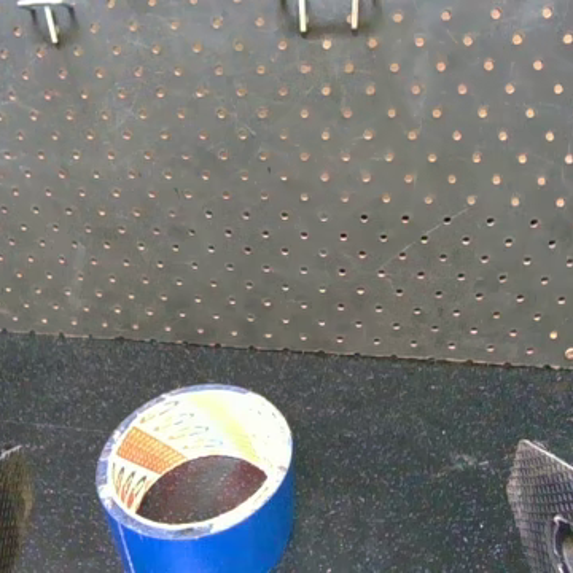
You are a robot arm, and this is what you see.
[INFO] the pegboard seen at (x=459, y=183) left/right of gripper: Right.
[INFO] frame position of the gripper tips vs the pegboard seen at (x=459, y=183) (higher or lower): Lower.
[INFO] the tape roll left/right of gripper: Left.
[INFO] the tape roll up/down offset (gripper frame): 5.9 in down.
